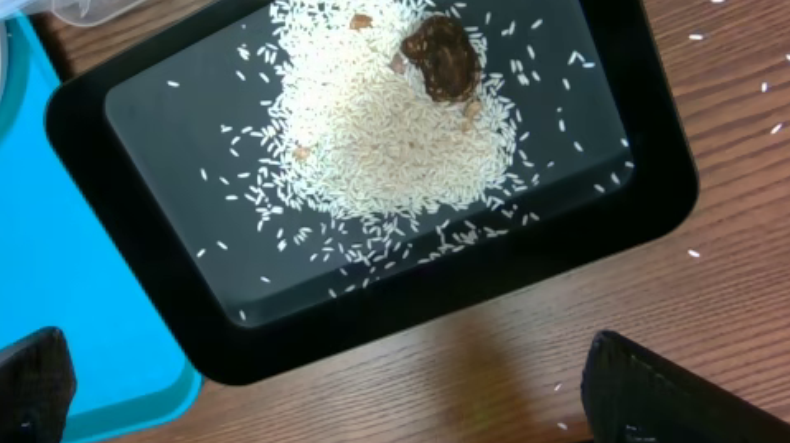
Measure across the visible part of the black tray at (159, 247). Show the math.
Physical size ≈ 27.4 cm
Edges: (103, 222), (648, 22)
Size in the image = √((648 − 103)² + (222 − 22)²) = 581 px
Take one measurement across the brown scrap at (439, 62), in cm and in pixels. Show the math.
Physical size ≈ 2.6 cm
Edges: (423, 73), (470, 44)
Size in the image = √((470 − 423)² + (73 − 44)²) = 55 px
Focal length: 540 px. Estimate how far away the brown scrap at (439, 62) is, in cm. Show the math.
Distance = focal length × physical size / size in the image = 540 × 2.6 / 55 = 25.5 cm
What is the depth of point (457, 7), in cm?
26.2
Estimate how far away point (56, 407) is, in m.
0.09
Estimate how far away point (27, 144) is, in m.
0.30
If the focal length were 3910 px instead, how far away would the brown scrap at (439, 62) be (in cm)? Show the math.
Distance = focal length × physical size / size in the image = 3910 × 2.6 / 55 = 184.8 cm
